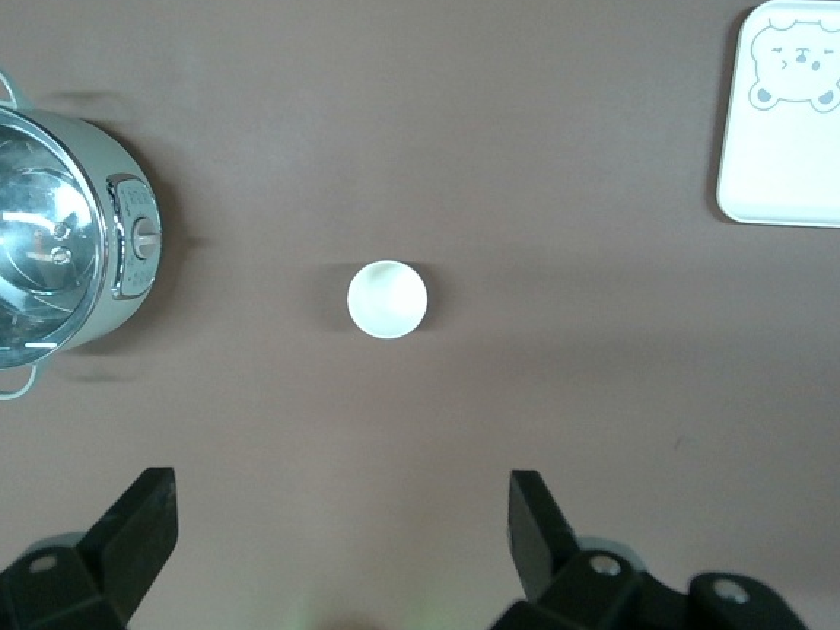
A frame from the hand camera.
gripper to the cup: go left or go right?
right
find the forward offset of the cup from the fingertips along the gripper's pointing direction
[inches] Round it. Just the number.
15
